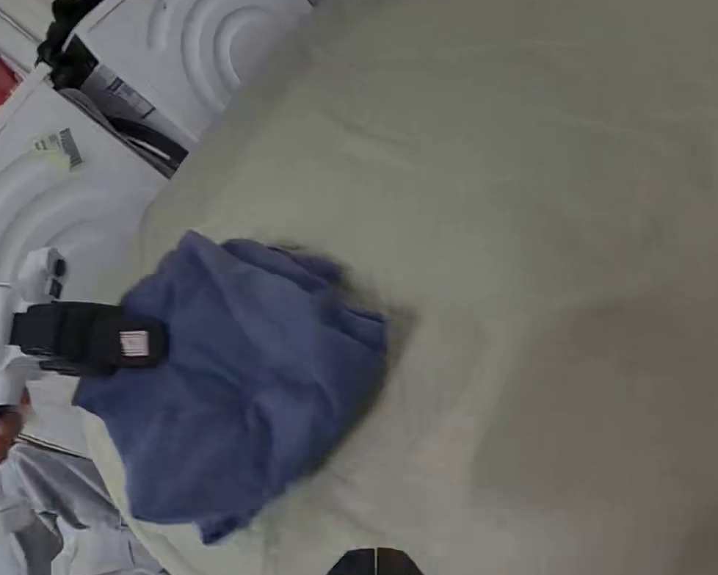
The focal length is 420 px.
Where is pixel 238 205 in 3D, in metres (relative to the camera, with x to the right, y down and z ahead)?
(-0.124, -0.088, 0.423)

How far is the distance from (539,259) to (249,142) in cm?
42.6

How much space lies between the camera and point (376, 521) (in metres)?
0.17

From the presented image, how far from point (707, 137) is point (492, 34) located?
246mm

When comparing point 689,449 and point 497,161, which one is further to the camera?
point 497,161

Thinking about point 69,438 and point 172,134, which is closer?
point 69,438

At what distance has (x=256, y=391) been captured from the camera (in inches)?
8.98

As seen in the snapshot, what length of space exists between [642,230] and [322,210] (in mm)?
226

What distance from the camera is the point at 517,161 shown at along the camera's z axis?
0.24m

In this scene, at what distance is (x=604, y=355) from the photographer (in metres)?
0.15

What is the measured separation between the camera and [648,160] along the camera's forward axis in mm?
192

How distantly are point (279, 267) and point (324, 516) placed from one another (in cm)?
14.8

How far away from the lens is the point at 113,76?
26.47 inches

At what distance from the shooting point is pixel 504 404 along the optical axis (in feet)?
0.55

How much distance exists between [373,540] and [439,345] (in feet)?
0.33

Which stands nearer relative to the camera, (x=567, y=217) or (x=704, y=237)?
(x=704, y=237)

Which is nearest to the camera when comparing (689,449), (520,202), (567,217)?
(689,449)

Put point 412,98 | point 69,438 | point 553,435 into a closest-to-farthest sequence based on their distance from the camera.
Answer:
point 553,435 < point 412,98 < point 69,438

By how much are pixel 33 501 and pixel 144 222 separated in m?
0.56

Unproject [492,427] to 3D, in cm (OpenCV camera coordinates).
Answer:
(5.8, 5.9, 16.6)

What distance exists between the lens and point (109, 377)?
0.27 metres

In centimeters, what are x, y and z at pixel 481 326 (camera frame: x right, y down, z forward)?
(6.0, 1.8, 19.6)

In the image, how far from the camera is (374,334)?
21.7 cm
